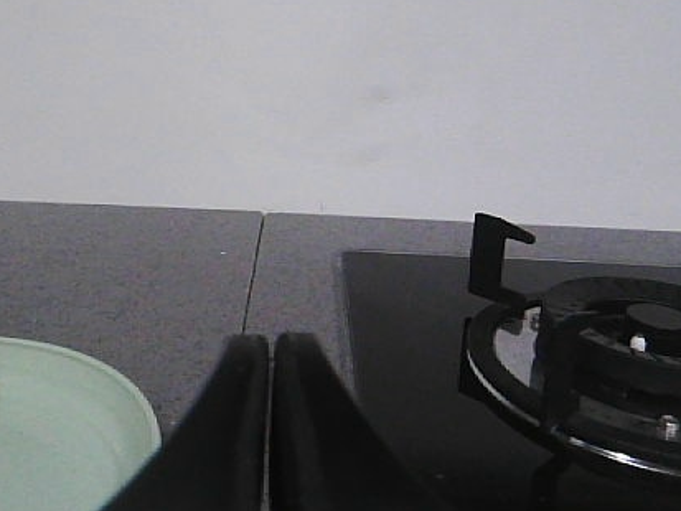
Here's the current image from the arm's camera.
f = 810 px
the camera and the spot at x=403, y=50 less than 1 m apart? Write 1 for yes and 0 for no. Answer: 1
the spot at x=409, y=86 or the spot at x=58, y=272 nearer to camera Answer: the spot at x=58, y=272
which one closer to camera, the spot at x=502, y=126 or the spot at x=124, y=370? Answer: the spot at x=124, y=370
If you measured from the camera, would the spot at x=66, y=89 or the spot at x=493, y=314 be closer? Answer: the spot at x=493, y=314
Q: distance between the spot at x=58, y=272 and the spot at x=409, y=86 (m)? Answer: 0.308 m
